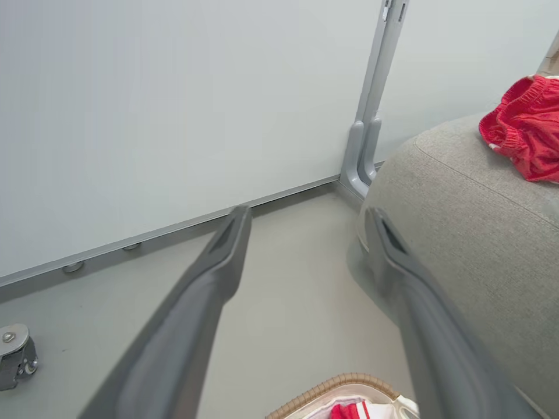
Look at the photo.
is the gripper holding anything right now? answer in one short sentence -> no, its fingers are open with nothing between them.
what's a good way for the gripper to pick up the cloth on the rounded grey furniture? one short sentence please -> pinch a loose fold of the fabric and lift it straight up.
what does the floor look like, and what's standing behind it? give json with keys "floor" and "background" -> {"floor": "smooth, plain grey", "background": "white panels with grey metal posts"}
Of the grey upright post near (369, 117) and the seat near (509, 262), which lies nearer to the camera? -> the seat
